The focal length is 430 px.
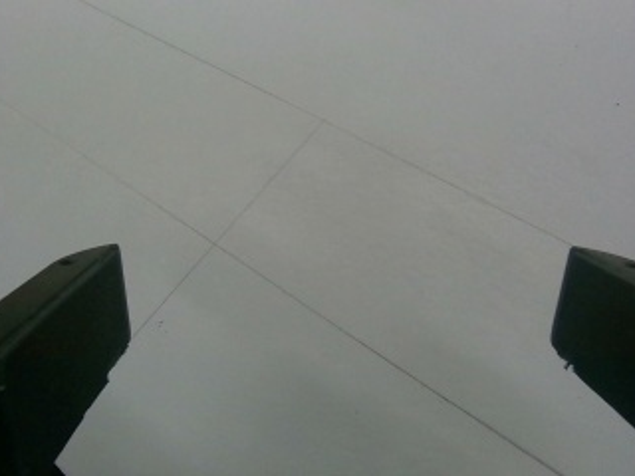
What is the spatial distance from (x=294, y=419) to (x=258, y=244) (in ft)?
0.26

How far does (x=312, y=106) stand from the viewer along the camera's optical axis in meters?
0.25

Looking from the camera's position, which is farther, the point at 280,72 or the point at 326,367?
the point at 280,72

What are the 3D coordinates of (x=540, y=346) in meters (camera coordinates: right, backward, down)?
(0.092, -0.183, 0.045)

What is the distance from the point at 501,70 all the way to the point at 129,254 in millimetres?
230

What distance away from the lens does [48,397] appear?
0.06 metres

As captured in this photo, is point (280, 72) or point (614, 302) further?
point (280, 72)

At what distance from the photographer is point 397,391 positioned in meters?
0.17

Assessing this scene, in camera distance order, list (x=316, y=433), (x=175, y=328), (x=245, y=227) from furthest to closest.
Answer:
(x=245, y=227)
(x=175, y=328)
(x=316, y=433)

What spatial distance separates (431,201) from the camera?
0.22 meters

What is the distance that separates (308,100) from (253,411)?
169mm

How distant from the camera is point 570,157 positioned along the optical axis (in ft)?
0.74

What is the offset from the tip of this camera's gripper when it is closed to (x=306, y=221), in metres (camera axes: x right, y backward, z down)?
(-0.009, -0.099, -0.015)

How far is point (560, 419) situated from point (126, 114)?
0.861 feet

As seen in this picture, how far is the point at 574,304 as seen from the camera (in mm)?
88

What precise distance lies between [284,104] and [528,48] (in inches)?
5.96

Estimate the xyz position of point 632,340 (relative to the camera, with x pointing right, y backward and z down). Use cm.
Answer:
(5.4, -7.6, 1.8)

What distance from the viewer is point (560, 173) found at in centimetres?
22.2

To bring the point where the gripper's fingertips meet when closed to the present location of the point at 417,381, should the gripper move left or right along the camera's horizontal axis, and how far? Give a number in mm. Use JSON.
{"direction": "right", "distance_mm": 37}

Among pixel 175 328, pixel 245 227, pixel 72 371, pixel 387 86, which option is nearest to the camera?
pixel 72 371

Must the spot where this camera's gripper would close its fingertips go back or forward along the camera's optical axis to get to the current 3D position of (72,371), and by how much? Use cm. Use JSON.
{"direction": "back", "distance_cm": 4.6}

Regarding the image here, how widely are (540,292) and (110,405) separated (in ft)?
0.62

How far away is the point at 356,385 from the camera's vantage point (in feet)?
0.58

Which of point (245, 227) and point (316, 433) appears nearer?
point (316, 433)

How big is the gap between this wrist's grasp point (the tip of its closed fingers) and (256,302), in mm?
90

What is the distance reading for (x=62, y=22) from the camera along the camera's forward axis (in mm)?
286

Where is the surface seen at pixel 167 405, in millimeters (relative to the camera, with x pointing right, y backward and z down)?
(-62, -175, 69)
